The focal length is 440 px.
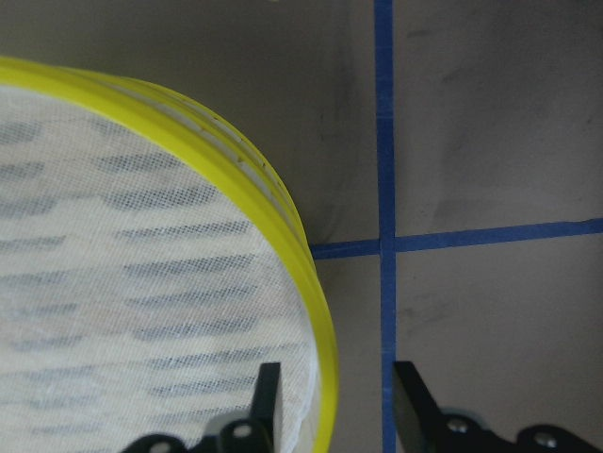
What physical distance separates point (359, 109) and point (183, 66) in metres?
0.104

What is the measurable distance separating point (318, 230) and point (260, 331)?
0.096 meters

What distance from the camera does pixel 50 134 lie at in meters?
0.164

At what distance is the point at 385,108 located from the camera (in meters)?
0.261

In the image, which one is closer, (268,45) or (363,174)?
(268,45)

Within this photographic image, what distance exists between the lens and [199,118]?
0.153 meters

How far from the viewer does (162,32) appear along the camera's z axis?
241 mm

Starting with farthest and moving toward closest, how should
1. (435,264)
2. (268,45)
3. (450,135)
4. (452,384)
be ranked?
(452,384) > (435,264) > (450,135) > (268,45)

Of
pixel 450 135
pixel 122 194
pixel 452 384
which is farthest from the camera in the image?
pixel 452 384

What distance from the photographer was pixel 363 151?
0.873ft

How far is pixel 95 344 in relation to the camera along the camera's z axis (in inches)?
7.63

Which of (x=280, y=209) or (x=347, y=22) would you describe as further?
(x=347, y=22)

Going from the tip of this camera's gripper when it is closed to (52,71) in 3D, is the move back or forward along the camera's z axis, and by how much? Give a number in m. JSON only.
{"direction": "back", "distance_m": 0.027}

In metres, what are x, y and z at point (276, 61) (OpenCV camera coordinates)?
(-0.018, -0.093, 0.250)

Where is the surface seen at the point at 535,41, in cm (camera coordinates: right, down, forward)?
(13.6, -10.8, 25.8)

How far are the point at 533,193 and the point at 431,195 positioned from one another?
0.223ft

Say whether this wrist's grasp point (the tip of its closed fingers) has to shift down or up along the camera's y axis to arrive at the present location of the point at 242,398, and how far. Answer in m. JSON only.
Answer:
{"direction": "down", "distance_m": 0.022}

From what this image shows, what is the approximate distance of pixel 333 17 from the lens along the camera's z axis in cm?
24.6

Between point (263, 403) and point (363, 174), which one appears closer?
point (263, 403)

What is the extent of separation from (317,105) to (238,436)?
19.4cm

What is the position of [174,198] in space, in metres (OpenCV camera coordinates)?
(-0.054, -0.010, 0.177)

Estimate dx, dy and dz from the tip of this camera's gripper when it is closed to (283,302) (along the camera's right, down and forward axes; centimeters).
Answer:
(-2.1, -2.6, 3.1)

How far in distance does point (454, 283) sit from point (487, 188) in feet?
0.218

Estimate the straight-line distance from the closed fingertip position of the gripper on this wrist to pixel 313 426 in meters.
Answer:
0.030

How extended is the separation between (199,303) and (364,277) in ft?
0.418

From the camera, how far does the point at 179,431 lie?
0.676ft

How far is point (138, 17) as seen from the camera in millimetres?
238
